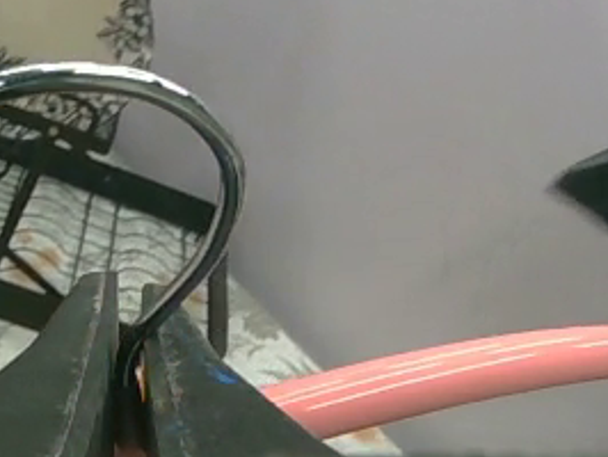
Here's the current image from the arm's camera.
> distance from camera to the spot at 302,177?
107.3 cm
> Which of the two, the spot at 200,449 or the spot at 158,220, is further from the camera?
the spot at 158,220
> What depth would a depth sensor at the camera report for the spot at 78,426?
8.7 cm
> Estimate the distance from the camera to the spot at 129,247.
105.6 cm
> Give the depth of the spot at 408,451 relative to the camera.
109.3 cm
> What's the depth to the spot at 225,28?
108.6 cm
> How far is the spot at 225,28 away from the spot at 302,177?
20.5 cm
